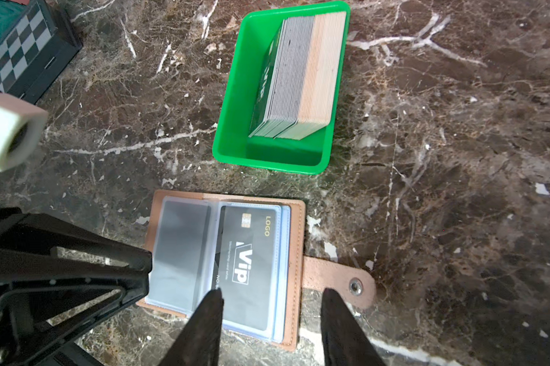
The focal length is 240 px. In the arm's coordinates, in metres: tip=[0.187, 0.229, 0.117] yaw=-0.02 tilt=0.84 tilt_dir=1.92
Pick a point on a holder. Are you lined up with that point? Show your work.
Holder: pixel (294, 239)
Spot straight below the gripper: (317, 273)
Gap right in the image ≈ -0.015 m
Gap up in the image ≈ 0.024 m
Image right, in the arm's axes = (cos(yaw), sin(yaw)) = (cos(-0.02), sin(-0.02)) = (1.000, -0.020)
Image up, in the arm's axes = (-sin(yaw), cos(yaw)) = (0.020, 1.000)
Move = gap right × image right + gap up × image up = -0.015 × (1.000, -0.020) + 0.024 × (0.020, 1.000) = (-0.015, 0.024) m
Goal = tip + move = (0.187, 0.229) + (-0.015, 0.024) = (0.172, 0.253) m
Distance to move = √((-0.015)² + 0.024²) = 0.028 m
Lined up (within 0.02 m)? 0.028 ≥ 0.02, so no
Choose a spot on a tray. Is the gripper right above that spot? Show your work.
Tray: pixel (229, 108)
Spot straight below the gripper: (317, 273)
Gap right in the image ≈ -0.060 m
Gap up in the image ≈ 0.125 m
Image right, in the arm's axes = (cos(yaw), sin(yaw)) = (cos(-0.02), sin(-0.02)) = (1.000, -0.020)
Image up, in the arm's axes = (-sin(yaw), cos(yaw)) = (0.020, 1.000)
Move = gap right × image right + gap up × image up = -0.060 × (1.000, -0.020) + 0.125 × (0.020, 1.000) = (-0.057, 0.126) m
Goal = tip + move = (0.187, 0.229) + (-0.057, 0.126) = (0.130, 0.355) m
Distance to move = √((-0.057)² + 0.126²) = 0.138 m
Lined up (within 0.02 m)? 0.138 ≥ 0.02, so no
